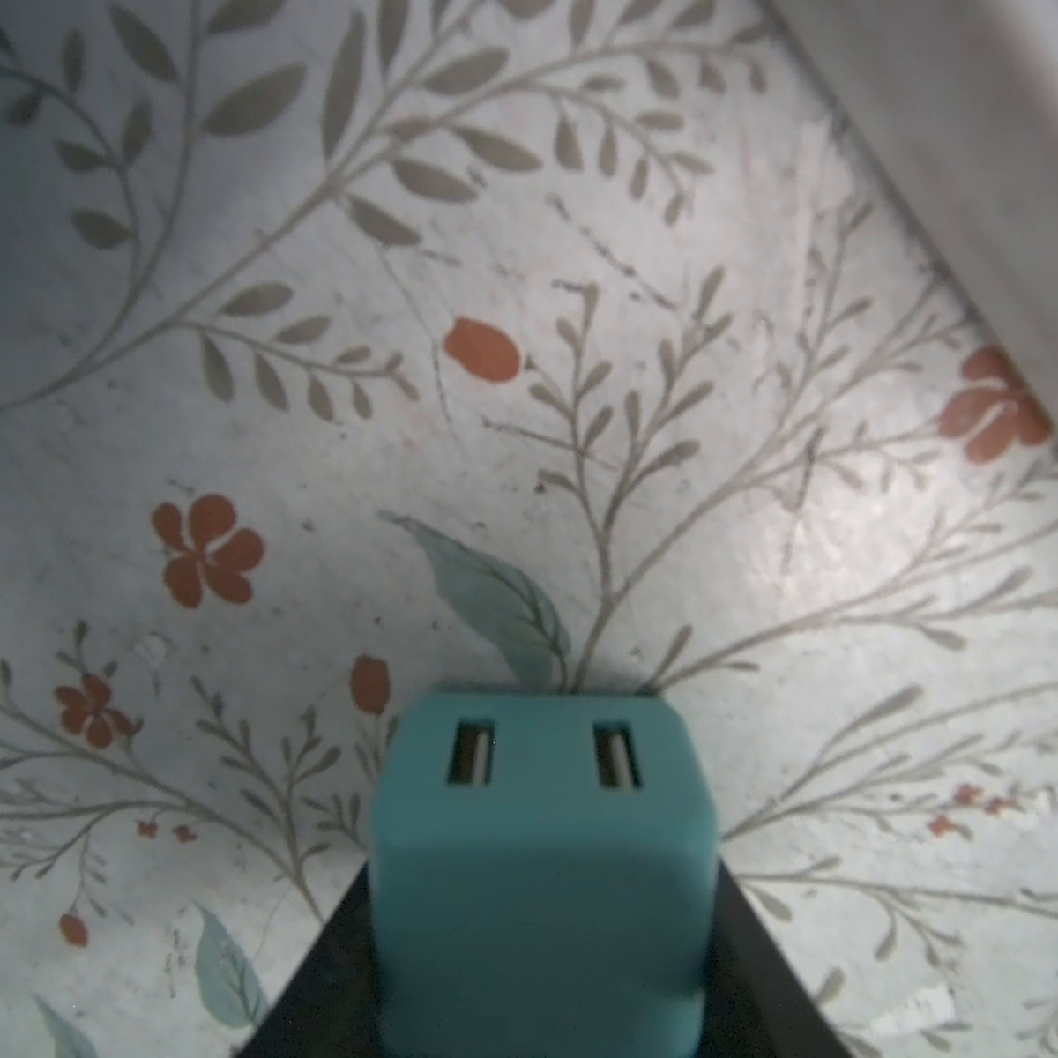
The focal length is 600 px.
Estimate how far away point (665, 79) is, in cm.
6.3
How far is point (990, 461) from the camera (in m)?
0.073
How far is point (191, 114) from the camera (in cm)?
6.7
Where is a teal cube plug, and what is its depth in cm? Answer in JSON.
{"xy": [537, 871], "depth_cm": 6.5}
